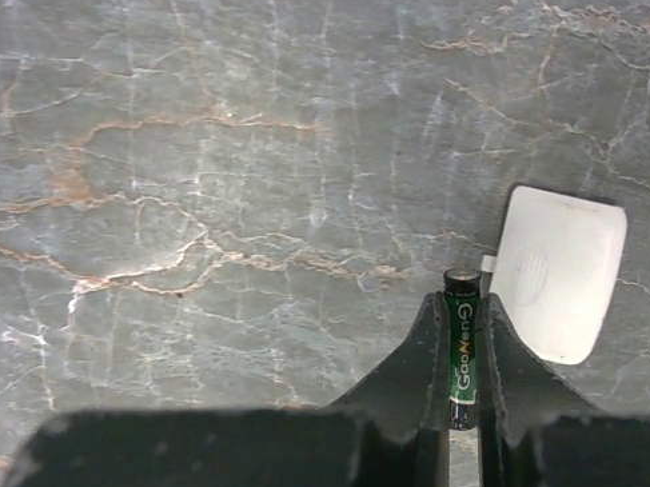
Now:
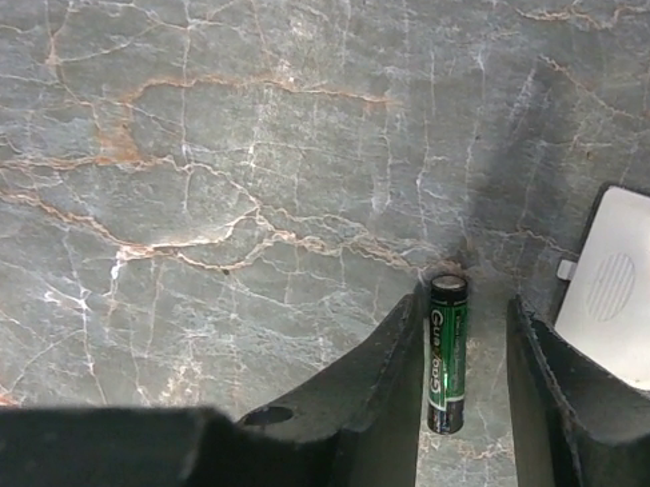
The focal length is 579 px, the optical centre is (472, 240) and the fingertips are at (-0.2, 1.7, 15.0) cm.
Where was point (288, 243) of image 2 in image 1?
[237, 263]
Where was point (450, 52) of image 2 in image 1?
[368, 82]
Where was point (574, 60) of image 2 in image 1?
[474, 81]
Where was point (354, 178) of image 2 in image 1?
[292, 198]
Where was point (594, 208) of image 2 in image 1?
[506, 207]
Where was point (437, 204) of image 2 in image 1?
[368, 215]
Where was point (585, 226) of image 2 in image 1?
[500, 223]
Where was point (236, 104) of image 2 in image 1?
[181, 141]
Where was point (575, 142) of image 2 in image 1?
[484, 150]
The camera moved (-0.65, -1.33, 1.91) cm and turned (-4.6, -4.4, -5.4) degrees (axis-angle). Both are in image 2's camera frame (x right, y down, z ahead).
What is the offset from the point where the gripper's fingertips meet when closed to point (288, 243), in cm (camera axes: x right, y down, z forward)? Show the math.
Same point in image 1: (237, 263)
Lens distortion: small
Without the rotation = (237, 263) rotated by (4.6, 4.4, 5.4) degrees = (288, 197)
Parallax in y = 197 − 243 = -46 px
Pixels from centre = 197 − 240 = -43 px
Depth = (focal length × move down − pixels from centre × move ahead) ÷ parallax = (579 × (-1.33) − (-43) × 1.91) ÷ (-46) = (-770.07 − (-82.13)) ÷ (-46) = -687.94 ÷ (-46) = 15.0 cm
Right of the camera = (x − centre x) × depth ÷ focal length = (288 − 472) × 15.0 ÷ 579 = -4.8 cm
Down from the camera = (y − centre y) × depth ÷ focal length = (243 − 240) × 15.0 ÷ 579 = 0.1 cm
From the fingertips = (right, down, depth) − fingertips = (-4.8, 0.1, 15.0) − (-0.2, 1.7, 15.0) = (-4.6, -1.6, 0.0) cm
If I closed now, would that point be between the fingertips? maybe
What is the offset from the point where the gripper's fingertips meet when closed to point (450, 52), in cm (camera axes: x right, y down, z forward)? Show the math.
Same point in image 1: (368, 82)
Lens distortion: small
Without the rotation = (368, 82) rotated by (4.6, 4.4, 5.4) degrees = (429, 25)
Parallax in y = 25 − 52 = -27 px
Pixels from centre = 25 − 240 = -215 px
Depth = (focal length × move down − pixels from centre × move ahead) ÷ parallax = (579 × (-1.33) − (-215) × 1.91) ÷ (-27) = (-770.07 − (-410.65)) ÷ (-27) = -359.42 ÷ (-27) = 13.3 cm
Right of the camera = (x − centre x) × depth ÷ focal length = (450 − 472) × 13.3 ÷ 579 = -0.5 cm
Down from the camera = (y − centre y) × depth ÷ focal length = (52 − 240) × 13.3 ÷ 579 = -4.3 cm
From the fingertips = (right, down, depth) − fingertips = (-0.5, -4.3, 13.3) − (-0.2, 1.7, 15.0) = (-0.3, -6.0, -1.7) cm
If I closed now, would that point be between the fingertips? no
